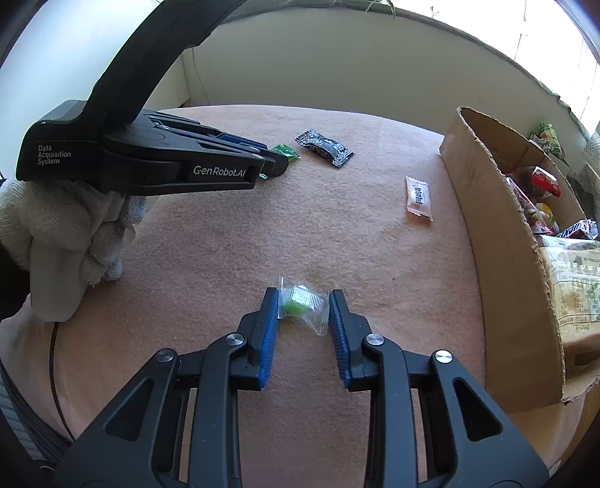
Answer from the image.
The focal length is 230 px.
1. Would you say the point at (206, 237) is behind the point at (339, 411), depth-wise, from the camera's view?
Yes.
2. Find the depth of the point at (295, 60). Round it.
The camera is 49 centimeters from the point at (295, 60).
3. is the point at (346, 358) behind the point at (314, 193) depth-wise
No.
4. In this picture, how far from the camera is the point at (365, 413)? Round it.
I'd estimate 9 centimeters.
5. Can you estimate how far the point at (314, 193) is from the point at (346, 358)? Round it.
About 13 centimeters apart.
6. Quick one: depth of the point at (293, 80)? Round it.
It's about 55 centimeters away.
